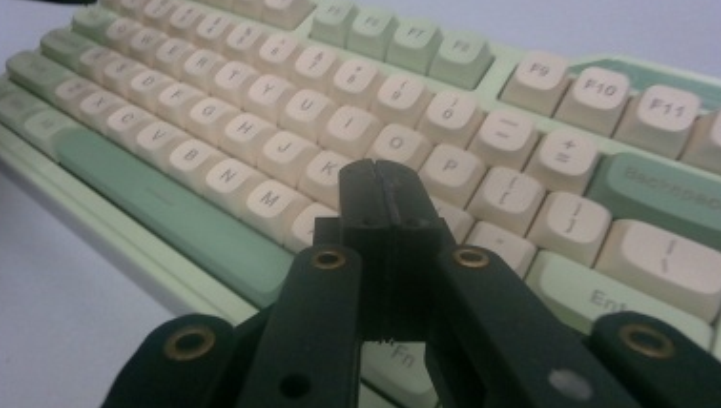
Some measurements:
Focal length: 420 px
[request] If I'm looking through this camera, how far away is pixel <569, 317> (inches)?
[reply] 4.1 inches
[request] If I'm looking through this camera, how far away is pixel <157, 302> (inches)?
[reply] 5.7 inches
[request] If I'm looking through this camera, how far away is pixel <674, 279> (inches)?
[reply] 4.1 inches
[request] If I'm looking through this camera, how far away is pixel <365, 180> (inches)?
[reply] 3.8 inches
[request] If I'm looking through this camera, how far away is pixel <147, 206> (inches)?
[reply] 5.3 inches
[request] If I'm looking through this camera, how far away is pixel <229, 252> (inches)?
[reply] 4.9 inches
